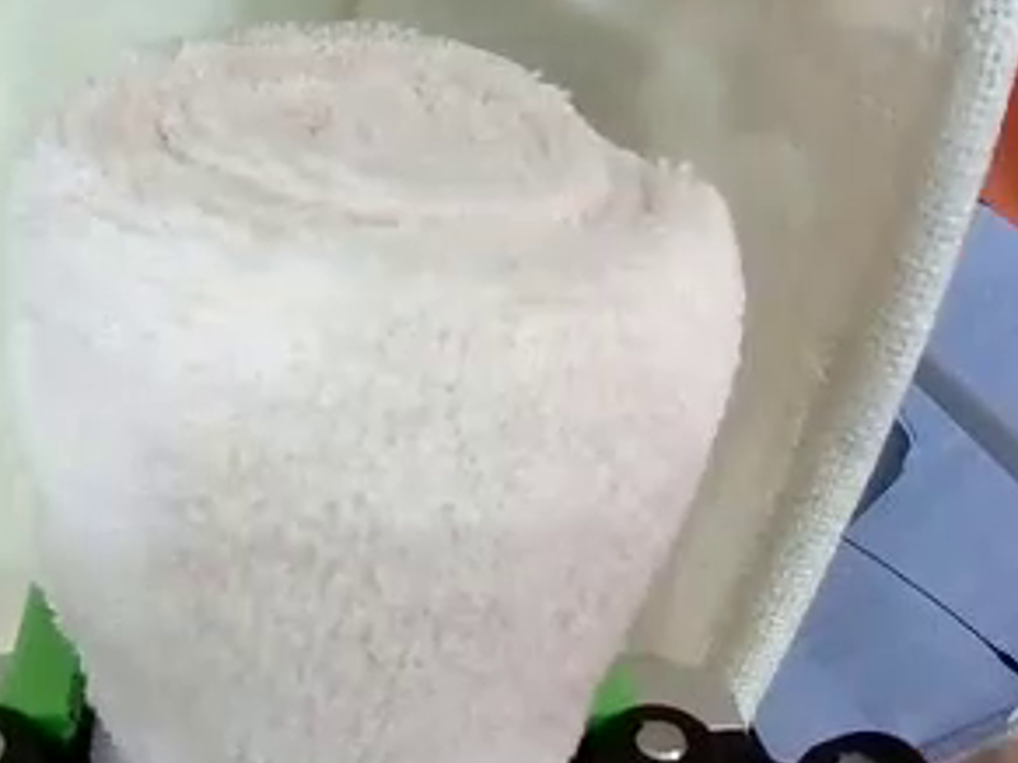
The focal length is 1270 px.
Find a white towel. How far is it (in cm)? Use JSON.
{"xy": [379, 348], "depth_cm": 8.4}
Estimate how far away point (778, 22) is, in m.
0.147
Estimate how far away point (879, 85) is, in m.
0.132
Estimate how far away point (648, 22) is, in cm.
17.0
